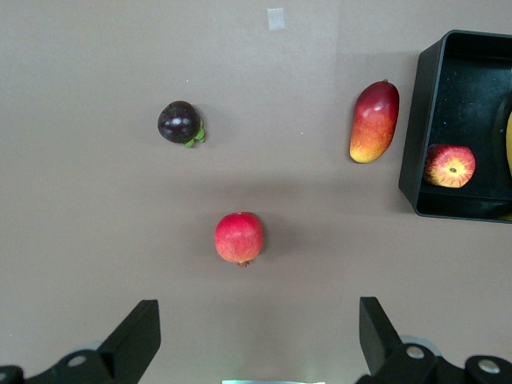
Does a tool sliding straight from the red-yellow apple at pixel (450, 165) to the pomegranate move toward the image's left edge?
yes
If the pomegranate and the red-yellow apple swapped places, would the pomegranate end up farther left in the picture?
no
